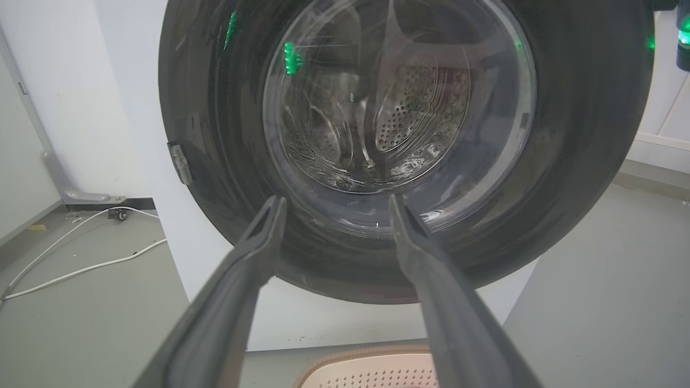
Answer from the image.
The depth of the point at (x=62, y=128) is 0.82 m.
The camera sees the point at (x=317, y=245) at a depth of 0.37 m.
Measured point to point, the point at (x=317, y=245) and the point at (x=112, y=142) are 0.92 m apart.
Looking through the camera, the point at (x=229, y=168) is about 0.30 m away.
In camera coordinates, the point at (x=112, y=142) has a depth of 0.87 m.
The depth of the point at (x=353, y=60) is 0.31 m.
